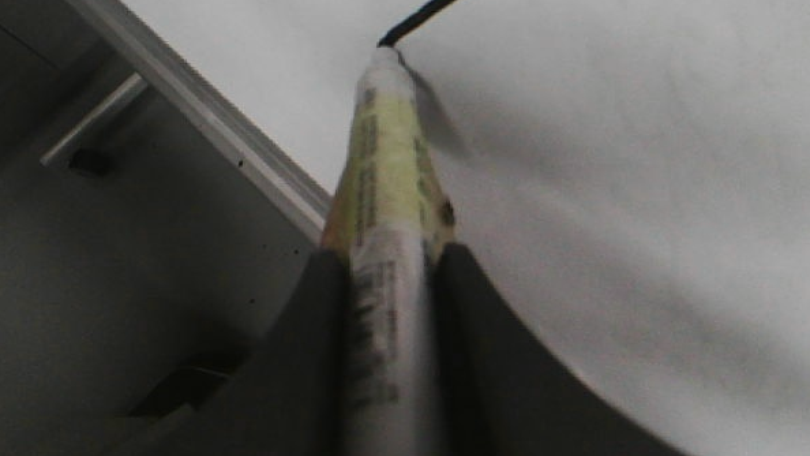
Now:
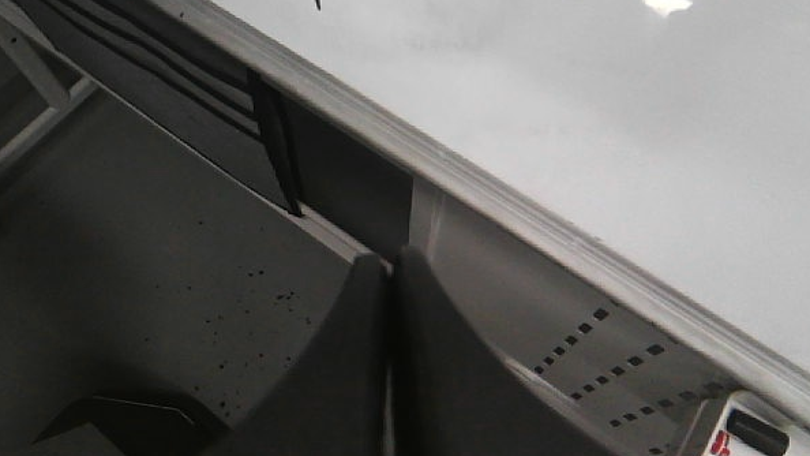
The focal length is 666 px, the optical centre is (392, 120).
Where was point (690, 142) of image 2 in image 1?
out of view
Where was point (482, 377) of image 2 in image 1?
on the gripper
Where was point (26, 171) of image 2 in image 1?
[139, 111]
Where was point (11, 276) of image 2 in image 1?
[125, 220]
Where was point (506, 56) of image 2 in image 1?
out of view
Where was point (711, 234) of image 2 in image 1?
out of view
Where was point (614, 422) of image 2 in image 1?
out of view
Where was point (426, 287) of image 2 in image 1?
on the gripper
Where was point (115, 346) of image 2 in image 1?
[221, 304]
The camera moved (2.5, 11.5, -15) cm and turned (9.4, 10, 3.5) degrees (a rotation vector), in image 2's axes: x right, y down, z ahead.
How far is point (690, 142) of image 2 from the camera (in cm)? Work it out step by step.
In image 1: out of view, so can't triangulate
Depth ≈ 27.2 cm
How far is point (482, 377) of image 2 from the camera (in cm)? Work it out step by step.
In image 1: it moves with the camera, so can't triangulate
Depth ≈ 7.6 cm
